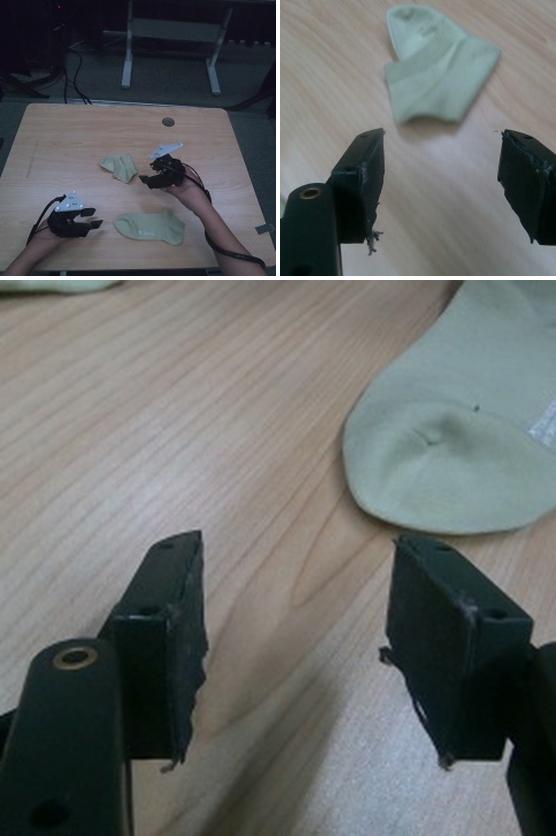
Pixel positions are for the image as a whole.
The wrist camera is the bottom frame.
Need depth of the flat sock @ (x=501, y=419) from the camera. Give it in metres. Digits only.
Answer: 0.165
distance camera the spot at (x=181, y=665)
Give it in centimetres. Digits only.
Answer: 7.6
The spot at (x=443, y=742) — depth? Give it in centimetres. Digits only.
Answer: 7.9
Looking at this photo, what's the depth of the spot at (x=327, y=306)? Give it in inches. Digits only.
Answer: 8.1
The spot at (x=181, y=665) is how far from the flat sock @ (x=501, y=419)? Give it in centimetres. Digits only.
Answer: 13.8
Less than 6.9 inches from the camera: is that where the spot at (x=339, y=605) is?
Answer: Yes
